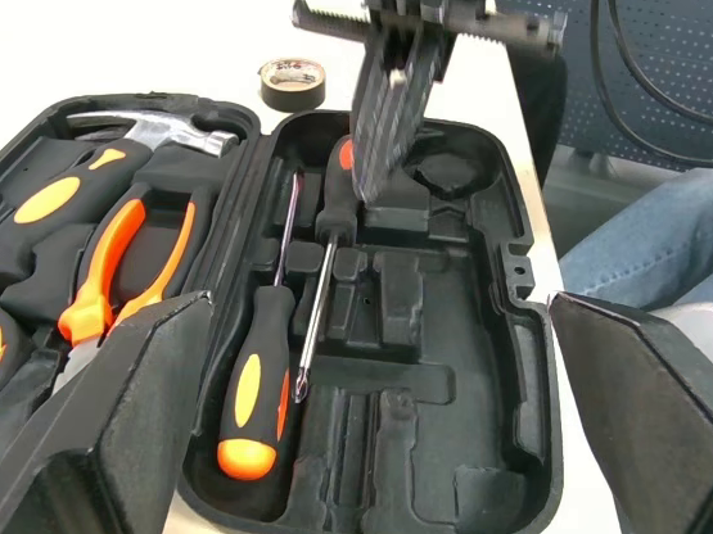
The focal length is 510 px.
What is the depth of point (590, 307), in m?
0.09
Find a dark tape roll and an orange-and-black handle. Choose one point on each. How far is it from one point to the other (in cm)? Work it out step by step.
Dark tape roll: at (293, 80), depth ≈ 37.7 cm
Orange-and-black handle: at (253, 399), depth ≈ 19.4 cm
Difference across the image ≈ 19.5 cm
Depth difference = 37.7 − 19.4 = 18.3 cm
Distance = √(difference across the image² + depth difference²) = √(19.5² + 18.3²) = 26.7 cm
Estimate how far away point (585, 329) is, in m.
0.09
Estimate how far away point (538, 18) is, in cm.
19.5
